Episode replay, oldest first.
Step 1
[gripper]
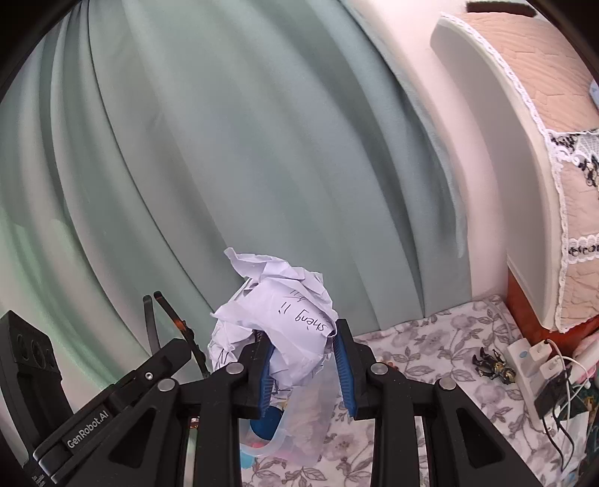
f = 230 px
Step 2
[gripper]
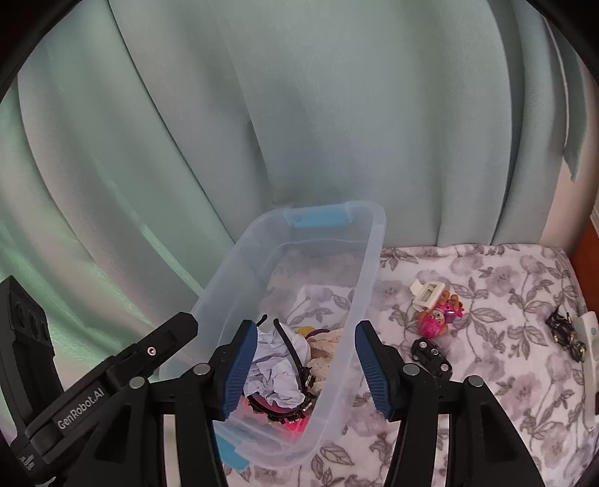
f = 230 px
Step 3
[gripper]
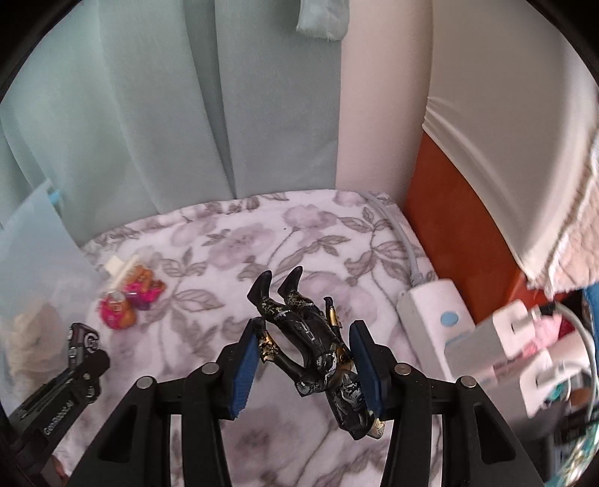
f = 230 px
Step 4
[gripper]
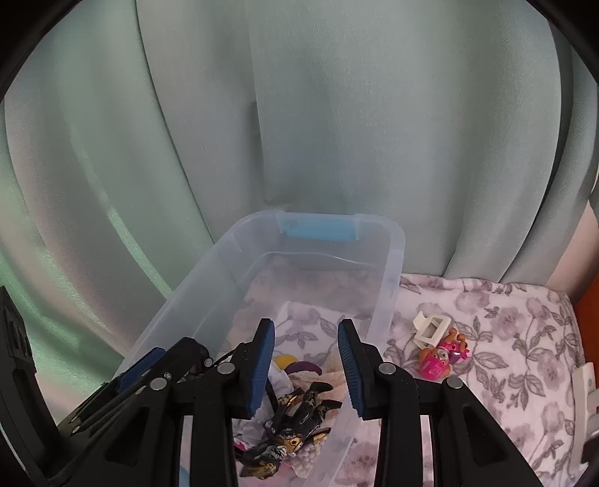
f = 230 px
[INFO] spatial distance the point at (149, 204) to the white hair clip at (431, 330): 16 inches.
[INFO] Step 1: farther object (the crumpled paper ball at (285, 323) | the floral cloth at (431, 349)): The floral cloth.
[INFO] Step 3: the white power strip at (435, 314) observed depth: 6 inches.
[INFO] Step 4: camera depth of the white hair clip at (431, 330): 10 inches.
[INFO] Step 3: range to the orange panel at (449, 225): 7 inches.
